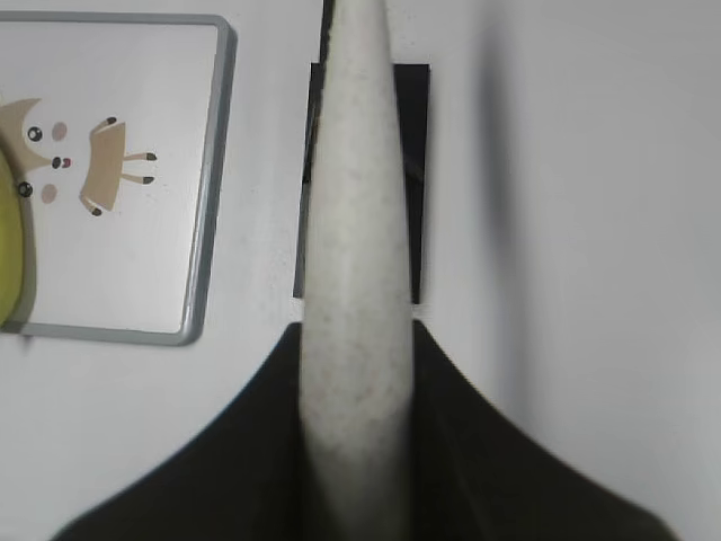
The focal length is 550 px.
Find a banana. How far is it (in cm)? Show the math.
Location: (11, 220)
Edge pixels: (11, 173), (11, 311)
Span in the image = 311 - 173 = 138 px
Physical span ≈ 8.8 cm
Depth = focal length · physical span / span in the image = 550 · 8.8 / 138 = 35.1 cm
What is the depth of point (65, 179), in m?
0.36
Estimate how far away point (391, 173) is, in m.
0.09
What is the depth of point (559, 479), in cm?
6.5
